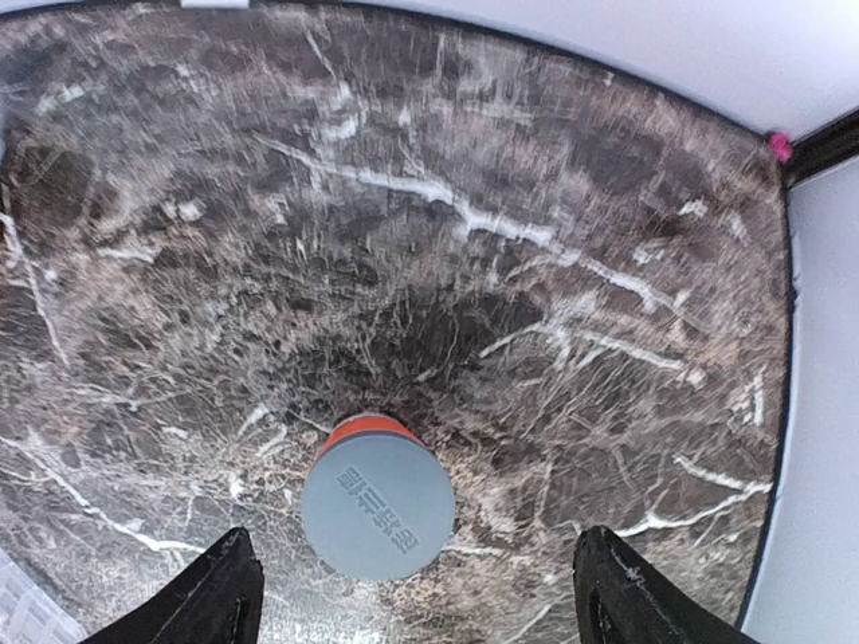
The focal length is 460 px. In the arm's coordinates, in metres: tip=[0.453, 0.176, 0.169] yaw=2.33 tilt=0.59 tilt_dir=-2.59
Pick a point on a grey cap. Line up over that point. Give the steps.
Grey cap: pixel (377, 502)
Where the gripper would land: (398, 503)
Gap right in the picture: about -0.006 m
Gap up in the picture: about 0.001 m
Picture right, in the arm's axes = (cos(yaw), sin(yaw)) = (cos(2.33), sin(2.33)) = (-0.688, 0.725)
Picture up, in the arm's axes = (-sin(yaw), cos(yaw)) = (-0.725, -0.688)
Move = gap right * picture right + gap up * picture up = -0.006 * (-0.688, 0.725) + 0.001 * (-0.725, -0.688) = (0.003, -0.005) m
Target = tip + move = (0.453, 0.176) + (0.003, -0.005) = (0.456, 0.171) m
Length of the move = sqrt(0.003^2 + (-0.005)^2) = 0.006 m
Lined up already (within 0.02 m)? 0.006 < 0.02, so yes
